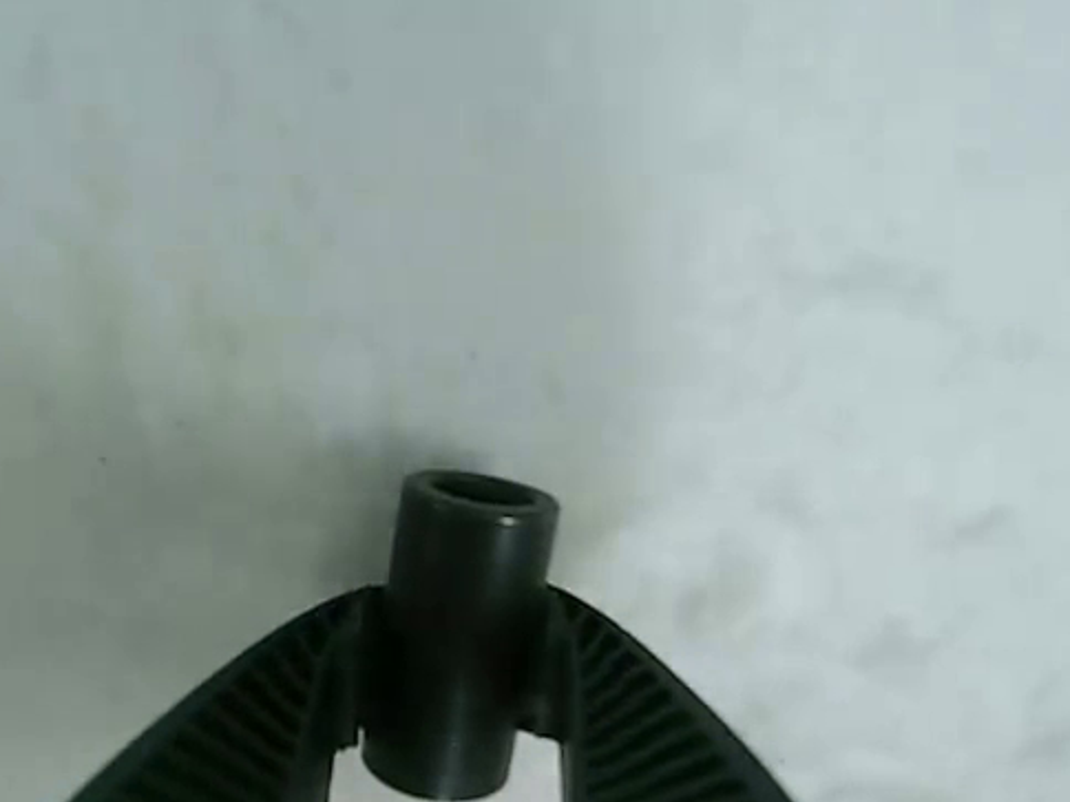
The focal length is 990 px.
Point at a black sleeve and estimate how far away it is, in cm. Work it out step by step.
Location: (465, 630)
Opposite edges: (425, 798), (485, 477)
Apparent size = sqrt((485 - 425)^2 + (798 - 477)^2) = 327 px
Real size: about 4.0 cm
Distance from the camera = focal length * real size / apparent size = 990 * 4.0 / 327 = 12.1 cm
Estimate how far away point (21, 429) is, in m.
0.13
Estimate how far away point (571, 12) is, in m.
0.11
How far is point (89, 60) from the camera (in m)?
0.11
